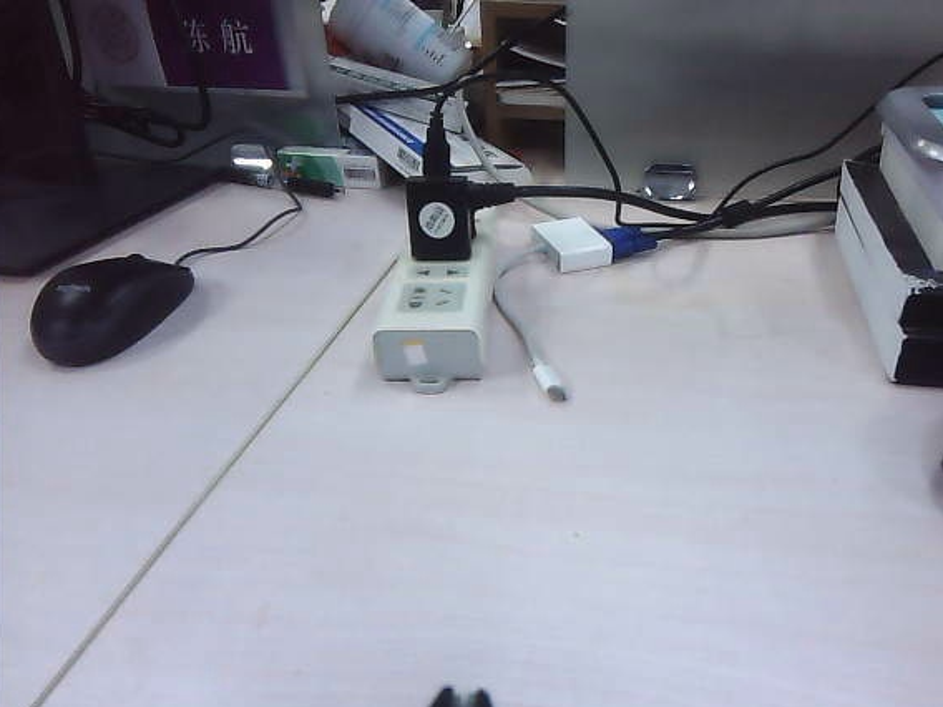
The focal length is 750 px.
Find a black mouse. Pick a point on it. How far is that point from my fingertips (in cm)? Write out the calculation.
Where the fingertips would meet: pixel (463, 702), depth ~ 9.5 cm
Black mouse: pixel (97, 307), depth ~ 25.1 cm
Forward = object depth - fingertip depth = 25.1 - 9.5 = 15.6 cm
Right of the fingertips ~ -13.7 cm
Down from the fingertips ~ -6.9 cm
Distance = sqrt(forward**2 + right**2 + down**2) = sqrt(15.6**2 + (-13.7)**2 + (-6.9)**2) = 21.9 cm
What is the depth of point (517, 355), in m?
0.260
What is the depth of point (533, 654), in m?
0.167
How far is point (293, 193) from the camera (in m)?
0.377
